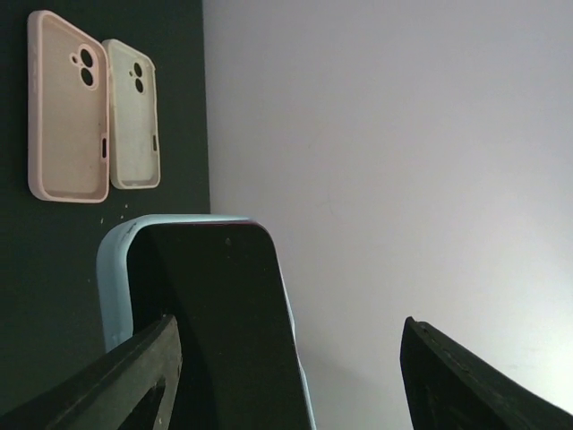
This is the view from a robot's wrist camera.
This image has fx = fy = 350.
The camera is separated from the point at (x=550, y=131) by 54.4cm.
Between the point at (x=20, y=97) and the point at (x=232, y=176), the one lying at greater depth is the point at (x=232, y=176).
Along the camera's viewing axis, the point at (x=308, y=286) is 65.1cm out.
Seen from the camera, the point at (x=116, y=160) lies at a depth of 35.5cm.
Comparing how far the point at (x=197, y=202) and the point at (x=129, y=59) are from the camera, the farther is the point at (x=197, y=202).
